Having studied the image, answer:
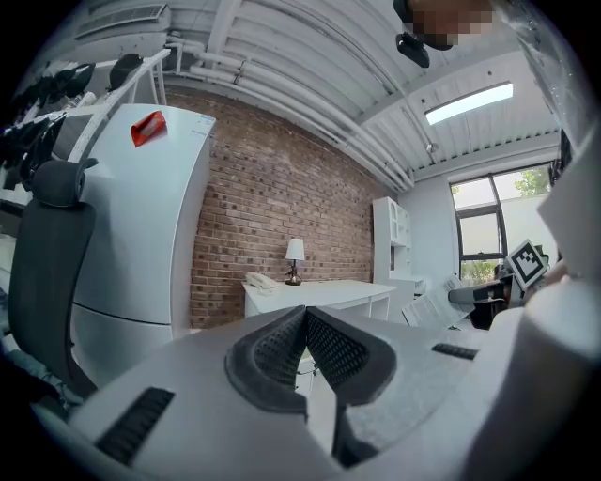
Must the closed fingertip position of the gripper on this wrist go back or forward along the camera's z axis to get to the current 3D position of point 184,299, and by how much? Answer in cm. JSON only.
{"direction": "forward", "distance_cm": 48.4}

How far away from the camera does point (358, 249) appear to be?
5.897 ft

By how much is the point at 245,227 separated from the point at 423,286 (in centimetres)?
196.4

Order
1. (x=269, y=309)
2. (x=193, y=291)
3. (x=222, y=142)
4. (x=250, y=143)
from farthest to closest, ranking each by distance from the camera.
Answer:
(x=250, y=143)
(x=222, y=142)
(x=193, y=291)
(x=269, y=309)

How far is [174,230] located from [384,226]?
2118 mm

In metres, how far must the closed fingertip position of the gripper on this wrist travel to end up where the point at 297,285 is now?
1.04

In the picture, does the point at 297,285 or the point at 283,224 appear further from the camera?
the point at 283,224

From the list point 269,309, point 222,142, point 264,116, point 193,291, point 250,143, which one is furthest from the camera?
point 264,116

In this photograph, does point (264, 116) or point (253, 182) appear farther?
point (264, 116)

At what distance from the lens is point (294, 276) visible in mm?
1137

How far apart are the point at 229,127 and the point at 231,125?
3.3 centimetres

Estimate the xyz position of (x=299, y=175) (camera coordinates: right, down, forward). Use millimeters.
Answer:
(-29, -661, 1388)

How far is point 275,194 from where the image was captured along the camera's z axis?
4.042ft

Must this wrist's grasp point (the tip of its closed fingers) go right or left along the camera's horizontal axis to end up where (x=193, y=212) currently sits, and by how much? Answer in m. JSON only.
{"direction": "left", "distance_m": 0.570}

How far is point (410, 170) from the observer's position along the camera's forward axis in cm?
235.6

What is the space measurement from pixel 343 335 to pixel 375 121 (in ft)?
7.21

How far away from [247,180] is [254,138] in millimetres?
467

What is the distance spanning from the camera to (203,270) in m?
0.88

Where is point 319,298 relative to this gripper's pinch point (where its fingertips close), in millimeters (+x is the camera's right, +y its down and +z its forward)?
(93, 284, 659)

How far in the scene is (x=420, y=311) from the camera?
0.721 feet

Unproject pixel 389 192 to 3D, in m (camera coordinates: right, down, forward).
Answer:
(1.766, -0.954, 2.531)

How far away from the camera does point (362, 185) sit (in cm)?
198.7

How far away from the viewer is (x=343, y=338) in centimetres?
6.2

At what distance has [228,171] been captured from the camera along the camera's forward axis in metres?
1.02

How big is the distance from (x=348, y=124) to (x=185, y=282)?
2.06 m

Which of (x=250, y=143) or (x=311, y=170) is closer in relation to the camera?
(x=250, y=143)

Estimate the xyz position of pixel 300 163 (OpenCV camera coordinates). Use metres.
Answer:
(-0.010, -0.806, 1.412)
